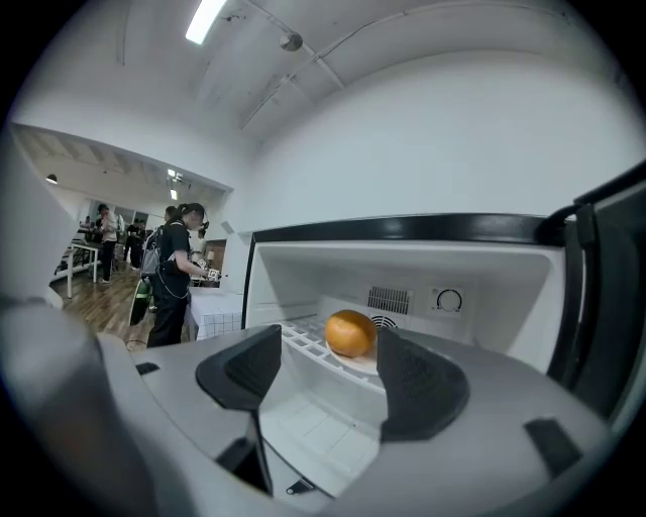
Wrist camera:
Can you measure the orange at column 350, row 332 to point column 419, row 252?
The orange at column 350, row 332 and point column 419, row 252 are 5.1 inches apart.

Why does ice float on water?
Ice floats because it is less dense than liquid water.

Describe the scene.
A gripper with two dark fingers reaches toward a round fruit sitting on a white rack inside an open, white-lined compartment that looks like a small fridge or freezer. To the left, a person in dark clothes stands by a table with a checked cloth, and other people are further back. The room has white walls and a light fixture on the ceiling.

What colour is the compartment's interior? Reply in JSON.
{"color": "white"}

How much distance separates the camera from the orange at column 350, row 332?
Seen from the camera, the orange at column 350, row 332 lies at a depth of 7.1 inches.

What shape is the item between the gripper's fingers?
It is round, like a ball.

